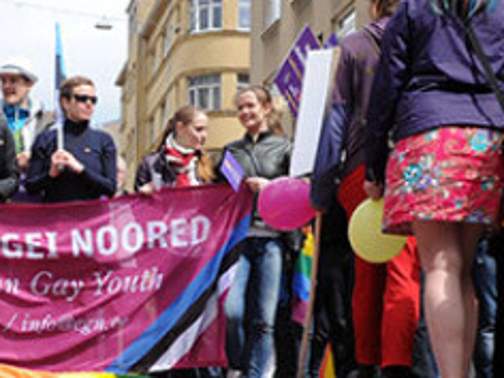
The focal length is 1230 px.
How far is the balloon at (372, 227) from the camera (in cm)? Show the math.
Edge pixels: (357, 206), (392, 260)
True span ≈ 27.0 cm
Span in pixels = √((392 - 357)² + (260 - 206)²) = 64 px
Depth = focal length × true span / span in pixels = 1230 × 27.0 / 64 = 518.9 cm
